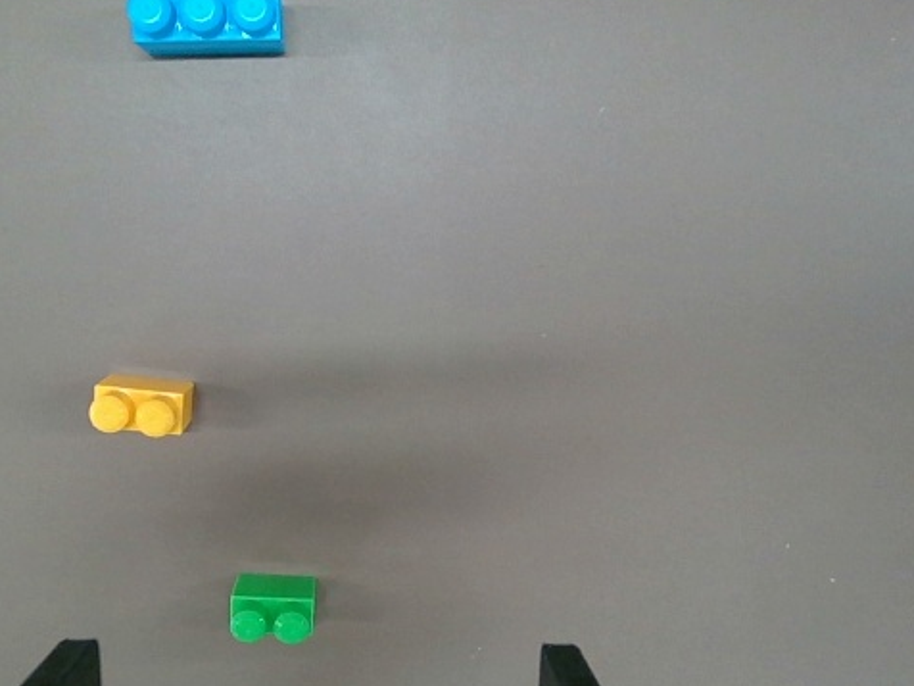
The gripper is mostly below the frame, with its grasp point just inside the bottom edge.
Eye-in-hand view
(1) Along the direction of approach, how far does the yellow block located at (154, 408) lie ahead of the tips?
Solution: 355 millimeters.
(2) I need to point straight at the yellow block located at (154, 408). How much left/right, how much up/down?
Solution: Roughly 141 millimeters left and 11 millimeters up.
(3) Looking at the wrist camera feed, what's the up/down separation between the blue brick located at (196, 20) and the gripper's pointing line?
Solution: You need 259 millimeters up.
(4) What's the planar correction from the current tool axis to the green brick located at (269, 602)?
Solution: The gripper should go 67 millimeters left and 141 millimeters down.
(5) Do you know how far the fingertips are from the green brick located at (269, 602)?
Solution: roughly 416 millimeters
